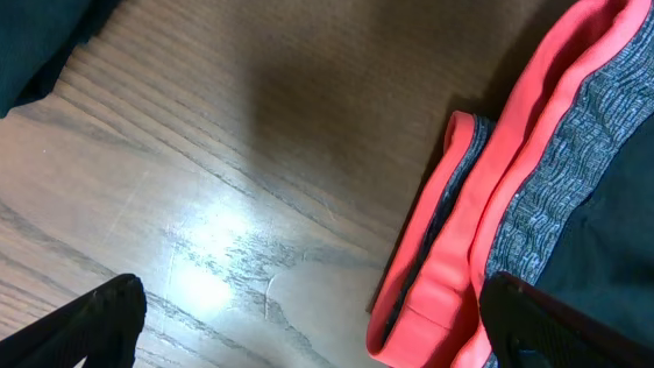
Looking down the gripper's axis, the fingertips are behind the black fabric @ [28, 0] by 0.084 meters.
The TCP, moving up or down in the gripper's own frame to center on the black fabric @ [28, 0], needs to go 0.064 meters up.
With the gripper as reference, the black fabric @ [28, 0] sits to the left.
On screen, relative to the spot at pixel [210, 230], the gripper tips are lower.
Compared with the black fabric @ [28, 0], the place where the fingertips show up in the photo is lower.
